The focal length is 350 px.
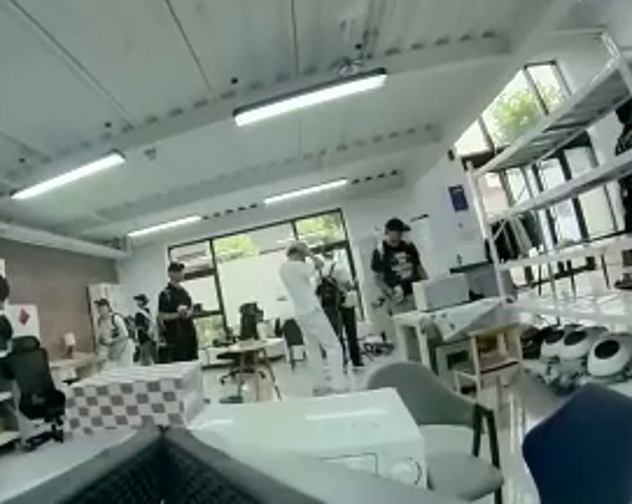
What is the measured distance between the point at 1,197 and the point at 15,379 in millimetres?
1985

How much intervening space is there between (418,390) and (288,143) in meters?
3.479

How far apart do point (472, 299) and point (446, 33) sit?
7.618 ft

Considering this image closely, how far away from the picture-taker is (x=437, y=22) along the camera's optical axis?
2772 millimetres

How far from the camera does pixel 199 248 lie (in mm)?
4968

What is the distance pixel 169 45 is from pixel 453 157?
204.57 inches

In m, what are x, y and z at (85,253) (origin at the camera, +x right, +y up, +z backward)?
(-3.434, -0.017, -4.526)

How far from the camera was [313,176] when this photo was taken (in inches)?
197.23

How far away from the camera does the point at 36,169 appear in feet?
8.840

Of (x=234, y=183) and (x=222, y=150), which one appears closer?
(x=222, y=150)

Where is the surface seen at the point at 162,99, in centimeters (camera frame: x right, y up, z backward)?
(-119.3, 130.7, -260.0)

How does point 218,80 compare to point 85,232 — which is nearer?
point 218,80

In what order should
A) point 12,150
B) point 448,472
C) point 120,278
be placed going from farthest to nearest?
point 120,278 → point 12,150 → point 448,472

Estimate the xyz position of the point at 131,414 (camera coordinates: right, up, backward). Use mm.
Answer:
(-1040, -1014, -1807)

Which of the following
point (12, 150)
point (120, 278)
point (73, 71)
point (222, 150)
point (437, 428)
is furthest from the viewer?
point (120, 278)

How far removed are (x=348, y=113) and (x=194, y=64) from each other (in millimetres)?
2027

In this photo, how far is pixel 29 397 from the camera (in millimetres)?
2406

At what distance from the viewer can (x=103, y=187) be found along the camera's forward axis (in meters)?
3.797

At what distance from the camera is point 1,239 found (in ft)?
10.217

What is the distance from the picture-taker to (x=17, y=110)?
1.910 metres

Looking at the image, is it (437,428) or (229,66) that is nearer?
(437,428)

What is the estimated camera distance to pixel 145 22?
1.782 m

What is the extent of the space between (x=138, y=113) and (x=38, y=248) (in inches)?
110.86
